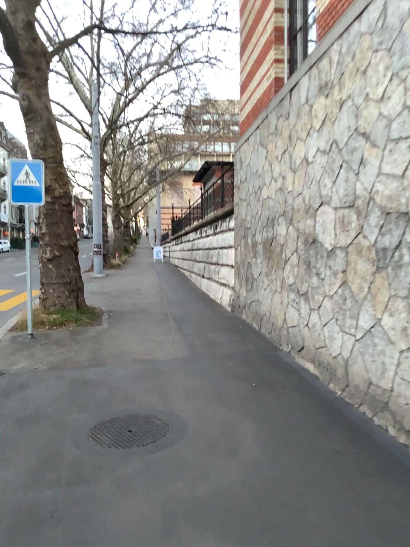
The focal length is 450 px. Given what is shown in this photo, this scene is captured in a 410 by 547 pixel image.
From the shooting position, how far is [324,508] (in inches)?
103

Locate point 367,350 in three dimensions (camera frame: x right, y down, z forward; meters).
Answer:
(1.45, 0.74, 4.00)

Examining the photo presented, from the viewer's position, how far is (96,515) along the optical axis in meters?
2.62

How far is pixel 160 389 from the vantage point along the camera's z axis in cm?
477

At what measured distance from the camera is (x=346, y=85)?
14.3 feet

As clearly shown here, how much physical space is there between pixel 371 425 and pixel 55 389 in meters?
3.14

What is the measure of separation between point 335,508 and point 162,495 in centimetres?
104

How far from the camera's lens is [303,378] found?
196 inches

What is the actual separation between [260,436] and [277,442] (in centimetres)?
17

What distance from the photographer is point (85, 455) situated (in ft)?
11.0

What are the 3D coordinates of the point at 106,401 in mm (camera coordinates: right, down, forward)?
(-952, 1312, 4414)

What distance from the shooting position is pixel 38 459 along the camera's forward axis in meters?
3.31

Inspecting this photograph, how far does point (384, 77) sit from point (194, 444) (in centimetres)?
326

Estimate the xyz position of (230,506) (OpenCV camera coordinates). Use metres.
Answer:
(0.16, 1.41, 2.67)

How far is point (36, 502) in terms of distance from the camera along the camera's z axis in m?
2.77

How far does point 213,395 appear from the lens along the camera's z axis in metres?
4.53
